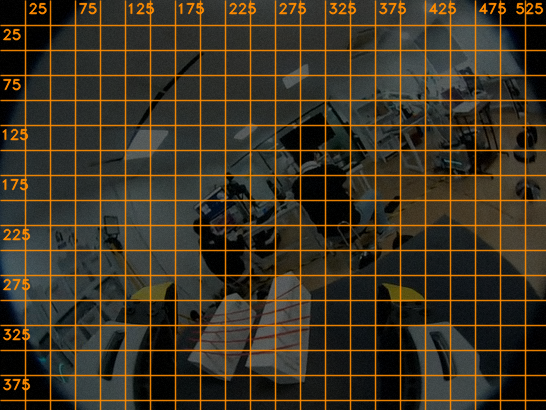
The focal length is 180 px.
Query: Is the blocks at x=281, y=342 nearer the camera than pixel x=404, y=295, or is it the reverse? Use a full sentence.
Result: Of the blocks at x=281, y=342 and pixel x=404, y=295, the lower depth value goes to pixel x=404, y=295.
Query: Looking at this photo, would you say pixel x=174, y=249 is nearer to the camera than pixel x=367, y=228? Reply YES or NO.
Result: NO
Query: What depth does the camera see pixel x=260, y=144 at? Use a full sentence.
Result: The estimated depth of pixel x=260, y=144 from the camera is 5.21 m.
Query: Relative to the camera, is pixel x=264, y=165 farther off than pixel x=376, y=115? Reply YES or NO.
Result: YES
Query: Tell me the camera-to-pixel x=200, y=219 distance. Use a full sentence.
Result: Along the camera's viewing axis, pixel x=200, y=219 is 2.03 m out.
